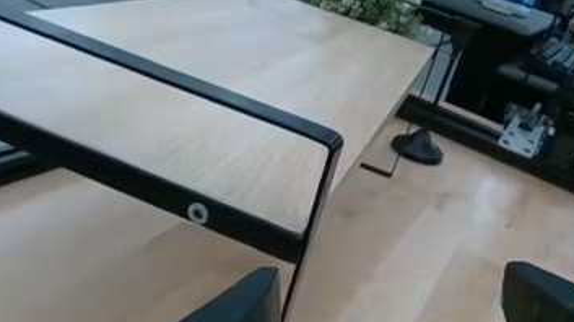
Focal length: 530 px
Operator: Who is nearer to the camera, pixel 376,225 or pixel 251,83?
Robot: Pixel 251,83.
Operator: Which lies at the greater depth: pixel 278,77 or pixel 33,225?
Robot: Pixel 33,225.
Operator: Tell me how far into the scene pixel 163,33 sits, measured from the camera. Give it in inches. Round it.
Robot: ~13 inches.
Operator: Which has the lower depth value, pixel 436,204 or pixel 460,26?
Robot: Pixel 436,204.
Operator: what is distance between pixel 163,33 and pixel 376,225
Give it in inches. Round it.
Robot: ~10 inches.
